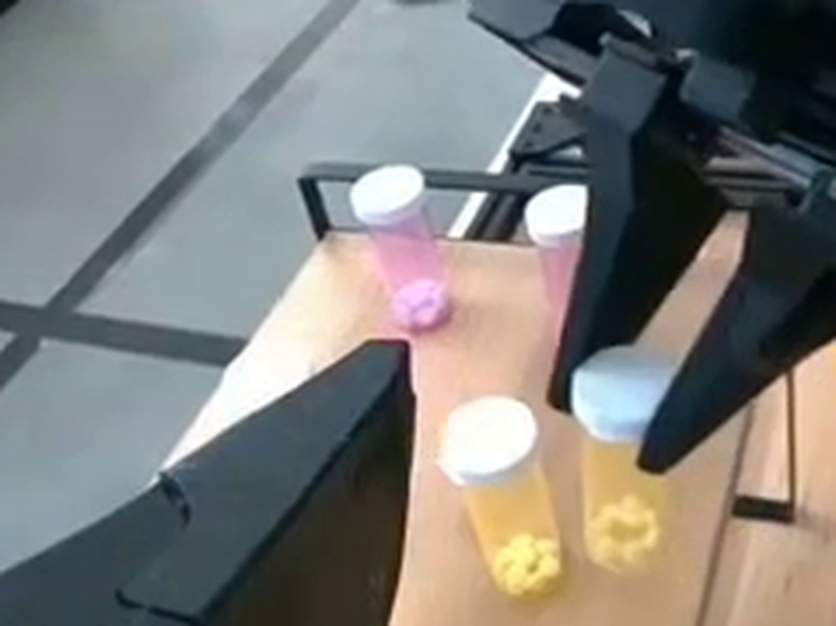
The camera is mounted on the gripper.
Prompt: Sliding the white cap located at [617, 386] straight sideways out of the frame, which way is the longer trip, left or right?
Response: left

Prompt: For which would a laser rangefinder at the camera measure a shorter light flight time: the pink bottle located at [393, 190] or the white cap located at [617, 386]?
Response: the white cap

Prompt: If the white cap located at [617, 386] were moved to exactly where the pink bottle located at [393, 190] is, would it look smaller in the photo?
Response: yes

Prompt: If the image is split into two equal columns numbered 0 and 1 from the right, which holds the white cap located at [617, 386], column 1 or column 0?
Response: column 0

